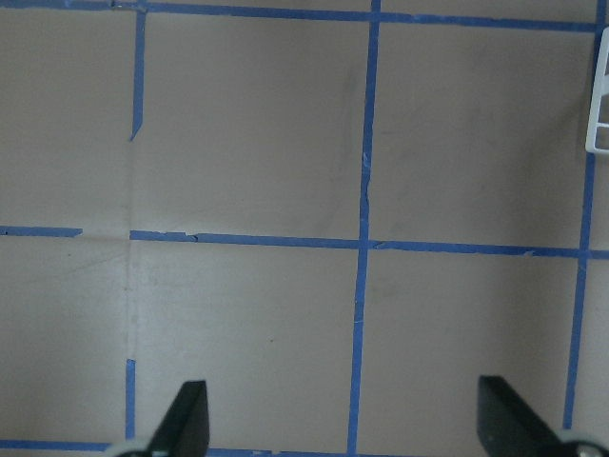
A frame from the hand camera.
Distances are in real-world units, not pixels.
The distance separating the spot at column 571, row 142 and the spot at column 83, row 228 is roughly 52.8 centimetres.
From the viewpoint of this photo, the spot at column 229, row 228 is 47.4 centimetres away.
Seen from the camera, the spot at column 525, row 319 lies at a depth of 48.0 centimetres.
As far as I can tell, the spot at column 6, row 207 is 47.2 centimetres from the camera.
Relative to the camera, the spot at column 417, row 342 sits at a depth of 48.1 centimetres.
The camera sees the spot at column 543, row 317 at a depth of 48.0 centimetres.
